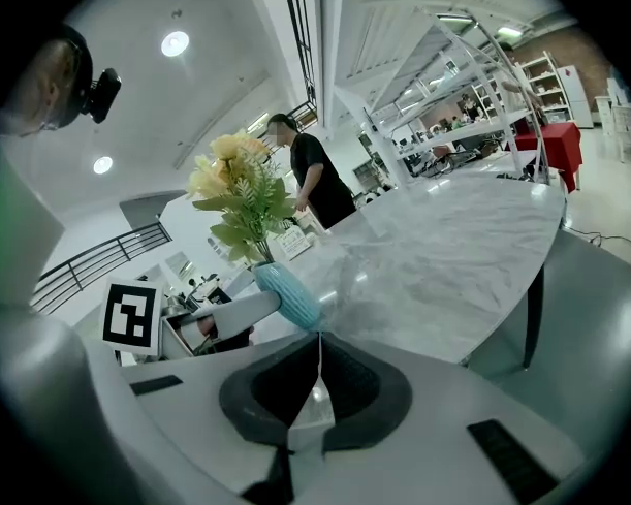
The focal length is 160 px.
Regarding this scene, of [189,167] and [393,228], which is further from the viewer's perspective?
[189,167]

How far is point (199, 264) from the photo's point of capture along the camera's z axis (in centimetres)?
379.0

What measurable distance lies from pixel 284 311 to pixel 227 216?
5.97 inches

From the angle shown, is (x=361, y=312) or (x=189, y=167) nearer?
(x=361, y=312)

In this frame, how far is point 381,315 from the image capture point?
0.166 m

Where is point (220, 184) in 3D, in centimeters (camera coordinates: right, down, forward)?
(-10.7, -7.7, 15.4)

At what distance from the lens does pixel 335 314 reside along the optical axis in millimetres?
219

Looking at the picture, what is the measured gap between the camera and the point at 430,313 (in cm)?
12.6

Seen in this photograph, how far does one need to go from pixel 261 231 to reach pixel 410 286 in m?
0.204

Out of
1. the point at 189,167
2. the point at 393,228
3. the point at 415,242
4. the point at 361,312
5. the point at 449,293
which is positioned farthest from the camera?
the point at 189,167

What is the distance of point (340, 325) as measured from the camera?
7.62 inches

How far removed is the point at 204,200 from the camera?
0.149 meters

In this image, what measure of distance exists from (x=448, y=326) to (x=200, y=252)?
15.925 feet

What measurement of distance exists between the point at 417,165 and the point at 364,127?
1089mm

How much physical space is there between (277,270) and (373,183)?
556.6 cm

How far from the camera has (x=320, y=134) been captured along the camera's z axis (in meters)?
4.113

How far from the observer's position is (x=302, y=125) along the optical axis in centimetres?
402.7

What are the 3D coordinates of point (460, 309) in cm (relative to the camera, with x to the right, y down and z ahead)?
(13.3, 5.2, 10.6)

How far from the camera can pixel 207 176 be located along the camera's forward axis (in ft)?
0.481

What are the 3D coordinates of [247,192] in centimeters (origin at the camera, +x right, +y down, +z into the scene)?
(-7.8, -6.8, 16.4)

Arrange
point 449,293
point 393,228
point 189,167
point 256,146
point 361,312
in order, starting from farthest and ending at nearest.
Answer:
point 189,167 > point 393,228 > point 361,312 > point 256,146 > point 449,293

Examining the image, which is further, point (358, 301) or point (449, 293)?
point (358, 301)

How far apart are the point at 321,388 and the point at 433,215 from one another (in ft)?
1.109
